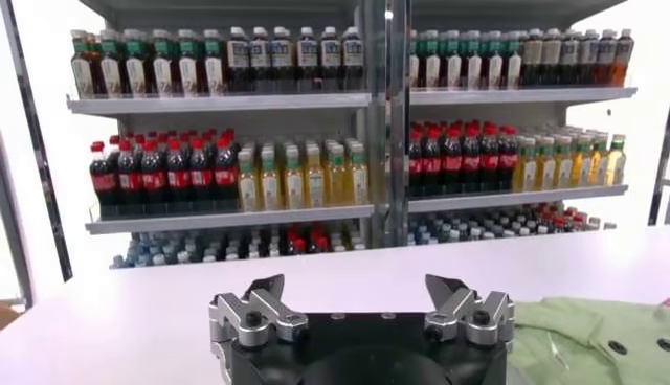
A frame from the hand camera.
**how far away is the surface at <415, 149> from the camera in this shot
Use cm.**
Around 115.7 centimeters.

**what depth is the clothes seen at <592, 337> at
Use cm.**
The depth is 32.0 centimeters.

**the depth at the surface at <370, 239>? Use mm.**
It's about 1355 millimeters away.

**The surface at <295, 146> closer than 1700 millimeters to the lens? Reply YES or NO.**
YES

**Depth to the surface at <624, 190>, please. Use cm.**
Estimated at 128.6 centimeters.

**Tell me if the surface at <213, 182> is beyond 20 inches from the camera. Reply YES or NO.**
YES

